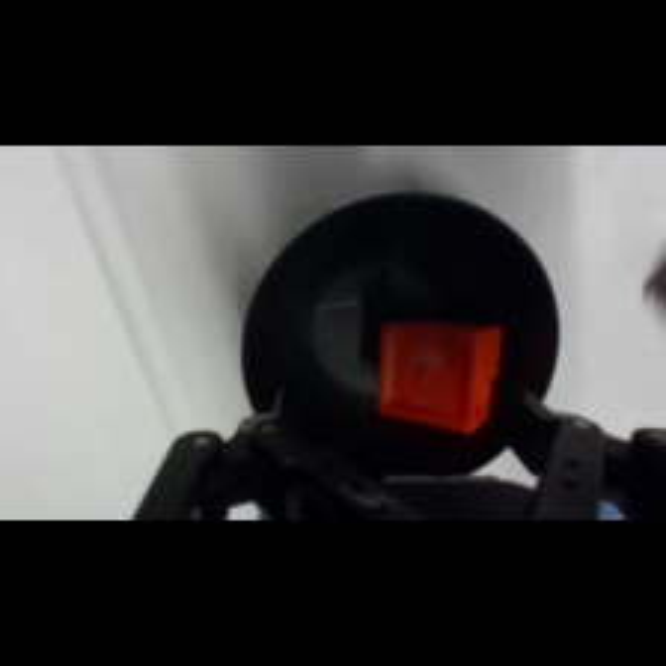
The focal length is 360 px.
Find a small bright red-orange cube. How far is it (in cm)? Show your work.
Pixel: (441, 376)
Opposite edges: (383, 375), (493, 380)
Apparent size = sqrt((493 - 383)**2 + (380 - 375)**2) = 110 px
Actual size ~ 6.0 cm
Depth = focal length * actual size / apparent size = 360 * 6.0 / 110 = 19.6 cm
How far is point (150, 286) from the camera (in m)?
0.239
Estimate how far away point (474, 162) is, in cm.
22.6
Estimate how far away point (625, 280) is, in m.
0.252
